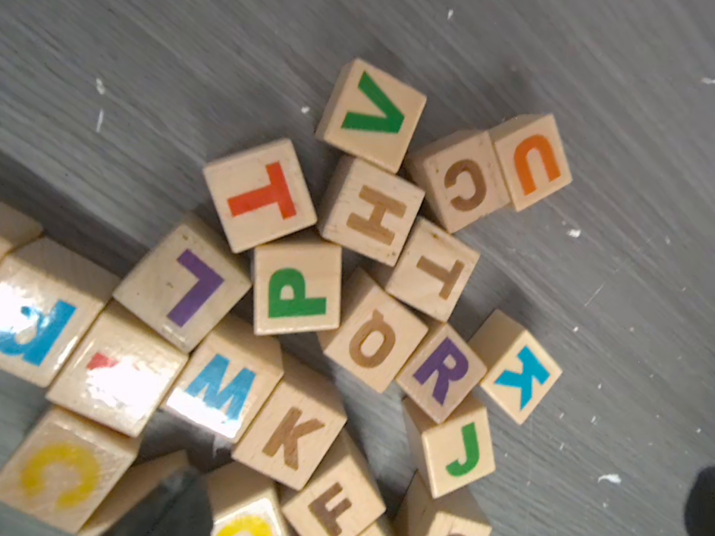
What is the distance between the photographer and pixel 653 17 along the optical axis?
0.23 meters

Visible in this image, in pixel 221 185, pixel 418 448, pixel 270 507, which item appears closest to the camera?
pixel 221 185

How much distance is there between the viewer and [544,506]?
0.27 meters

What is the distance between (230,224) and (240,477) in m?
0.09

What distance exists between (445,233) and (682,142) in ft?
0.53

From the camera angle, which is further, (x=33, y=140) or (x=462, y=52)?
(x=462, y=52)

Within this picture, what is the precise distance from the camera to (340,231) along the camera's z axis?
18.2cm

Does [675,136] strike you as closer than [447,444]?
No

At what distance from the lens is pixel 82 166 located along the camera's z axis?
0.625 feet

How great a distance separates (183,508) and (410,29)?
17.8 cm

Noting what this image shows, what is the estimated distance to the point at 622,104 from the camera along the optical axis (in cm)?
23.4

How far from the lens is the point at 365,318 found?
0.19 metres

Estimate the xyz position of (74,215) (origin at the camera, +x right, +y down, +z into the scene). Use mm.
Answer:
(-96, -18, 193)

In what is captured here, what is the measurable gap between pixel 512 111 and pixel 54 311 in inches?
7.36

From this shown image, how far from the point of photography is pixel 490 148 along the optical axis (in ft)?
0.62

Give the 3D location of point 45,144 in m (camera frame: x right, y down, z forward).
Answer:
(-0.103, -0.040, 0.187)

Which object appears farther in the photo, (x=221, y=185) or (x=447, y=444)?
(x=447, y=444)

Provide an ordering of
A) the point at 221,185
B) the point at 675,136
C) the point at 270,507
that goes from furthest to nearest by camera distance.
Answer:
the point at 675,136 → the point at 270,507 → the point at 221,185

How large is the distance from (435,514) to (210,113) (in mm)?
173

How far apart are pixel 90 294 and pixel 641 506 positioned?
0.967 feet

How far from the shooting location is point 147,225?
198 millimetres

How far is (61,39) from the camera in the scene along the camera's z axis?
18.1cm

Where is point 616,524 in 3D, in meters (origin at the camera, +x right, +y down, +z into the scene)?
(0.147, 0.135, 0.281)
